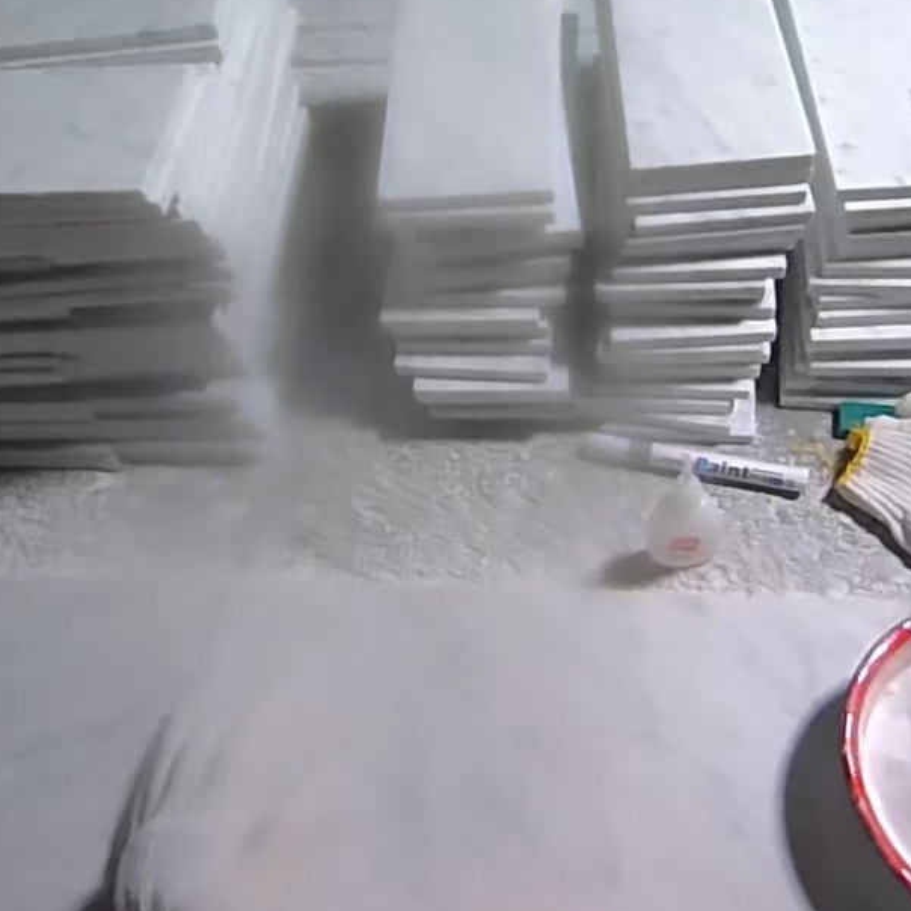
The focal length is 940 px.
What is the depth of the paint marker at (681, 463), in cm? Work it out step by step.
Edge pixels: (581, 445), (807, 485)
True size across the line of sight ≈ 15.1 cm
Size in pixels = √((807 − 581)² + (485 − 445)²) = 230 px
Distance from the camera = focal length × true size / size in pixels = 940 × 15.1 / 230 = 61.7 cm
